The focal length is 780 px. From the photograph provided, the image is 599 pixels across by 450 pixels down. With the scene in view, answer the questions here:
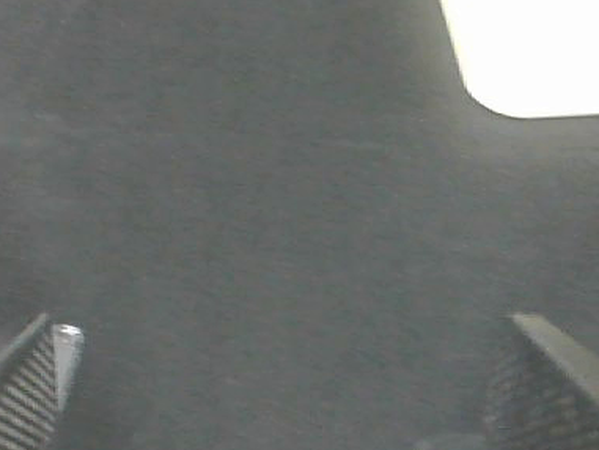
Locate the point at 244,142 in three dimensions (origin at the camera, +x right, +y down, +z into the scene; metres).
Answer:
(-0.033, -0.050, 0.470)

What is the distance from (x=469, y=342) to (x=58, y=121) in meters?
0.275

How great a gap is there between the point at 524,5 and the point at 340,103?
0.487ft

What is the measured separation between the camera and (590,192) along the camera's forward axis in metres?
0.445

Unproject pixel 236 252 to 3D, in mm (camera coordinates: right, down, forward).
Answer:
(-34, 15, 425)

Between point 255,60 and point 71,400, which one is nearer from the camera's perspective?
point 71,400

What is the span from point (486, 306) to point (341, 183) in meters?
0.106

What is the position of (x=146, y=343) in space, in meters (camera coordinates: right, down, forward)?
(-0.076, 0.059, 0.395)

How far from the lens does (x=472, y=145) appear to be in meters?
0.466

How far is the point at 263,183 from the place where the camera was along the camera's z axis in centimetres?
45.2

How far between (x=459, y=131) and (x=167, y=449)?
0.247 meters

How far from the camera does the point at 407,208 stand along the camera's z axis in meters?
0.440

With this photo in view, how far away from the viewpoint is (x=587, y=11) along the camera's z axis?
20.53 inches

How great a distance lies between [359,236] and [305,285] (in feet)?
0.138

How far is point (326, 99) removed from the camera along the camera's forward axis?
1.606 feet

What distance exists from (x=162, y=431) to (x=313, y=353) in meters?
0.080

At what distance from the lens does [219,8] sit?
0.541 meters

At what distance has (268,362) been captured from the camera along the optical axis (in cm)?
38.9

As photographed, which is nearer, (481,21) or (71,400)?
(71,400)

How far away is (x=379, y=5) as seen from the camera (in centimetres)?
54.1
